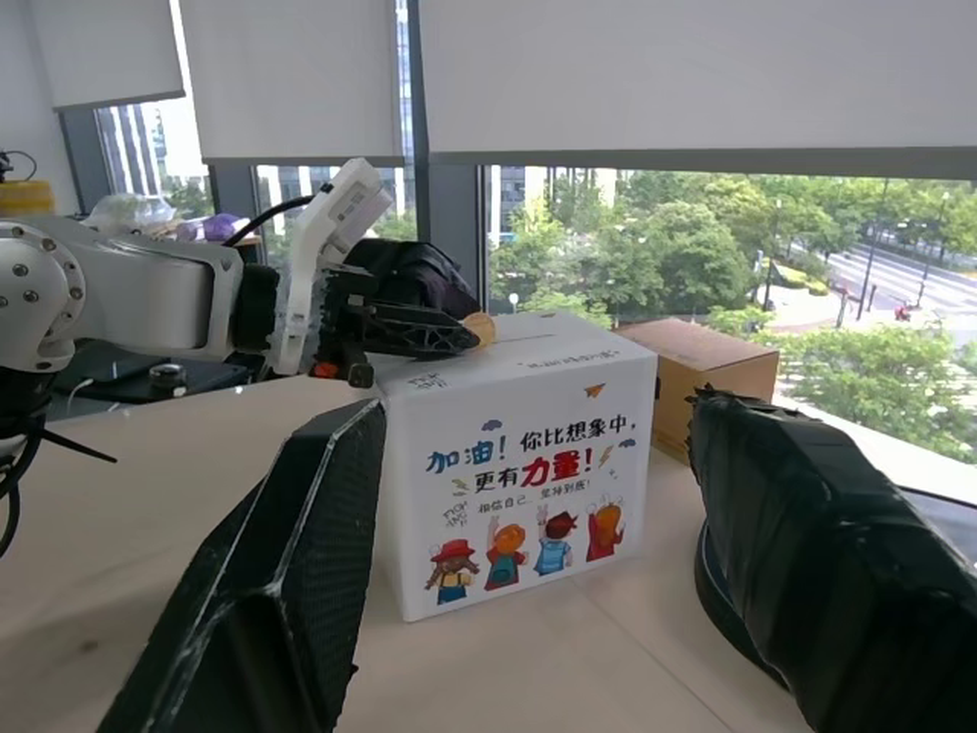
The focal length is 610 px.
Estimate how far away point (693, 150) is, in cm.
60.4
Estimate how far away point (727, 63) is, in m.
0.56
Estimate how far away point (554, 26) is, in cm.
72.8
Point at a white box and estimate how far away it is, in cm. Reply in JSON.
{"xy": [519, 458], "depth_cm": 34.8}
